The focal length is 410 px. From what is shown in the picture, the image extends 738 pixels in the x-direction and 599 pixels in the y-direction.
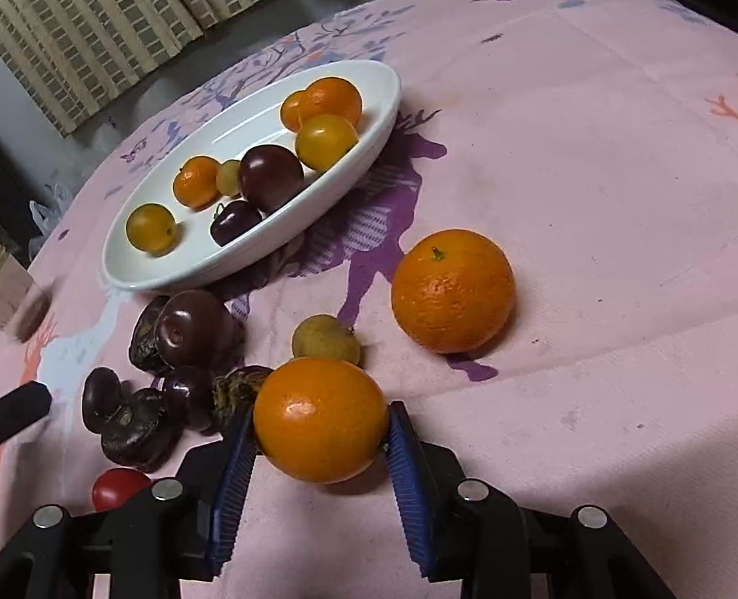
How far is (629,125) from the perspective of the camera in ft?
0.577

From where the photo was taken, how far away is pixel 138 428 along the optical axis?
15.3cm

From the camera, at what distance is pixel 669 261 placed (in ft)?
0.409

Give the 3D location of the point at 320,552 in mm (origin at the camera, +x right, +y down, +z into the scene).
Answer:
(-14, 81, 113)

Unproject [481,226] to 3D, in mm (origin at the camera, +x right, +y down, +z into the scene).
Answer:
(51, -33, 179)

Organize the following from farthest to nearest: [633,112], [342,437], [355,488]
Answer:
[633,112]
[355,488]
[342,437]

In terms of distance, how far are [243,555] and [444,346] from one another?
0.102 meters

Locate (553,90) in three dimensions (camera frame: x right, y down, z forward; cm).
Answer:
(12.2, -13.4, 22.2)

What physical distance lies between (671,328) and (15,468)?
15.63 inches

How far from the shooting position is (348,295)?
18.6 centimetres

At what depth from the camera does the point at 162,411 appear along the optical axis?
160mm

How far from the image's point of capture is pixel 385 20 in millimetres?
491

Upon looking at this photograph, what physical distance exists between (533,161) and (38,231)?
177.5cm

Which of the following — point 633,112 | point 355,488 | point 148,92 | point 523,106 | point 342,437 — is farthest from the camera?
point 148,92

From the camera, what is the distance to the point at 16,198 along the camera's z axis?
116.0cm

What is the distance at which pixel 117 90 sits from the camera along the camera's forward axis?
1.010 meters

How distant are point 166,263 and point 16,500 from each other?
21.5 cm

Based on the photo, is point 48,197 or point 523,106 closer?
point 523,106

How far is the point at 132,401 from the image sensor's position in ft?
0.546

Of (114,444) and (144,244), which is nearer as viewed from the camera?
(114,444)

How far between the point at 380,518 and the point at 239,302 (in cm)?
13.7

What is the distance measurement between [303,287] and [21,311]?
360mm

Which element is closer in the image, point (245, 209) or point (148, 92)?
point (245, 209)
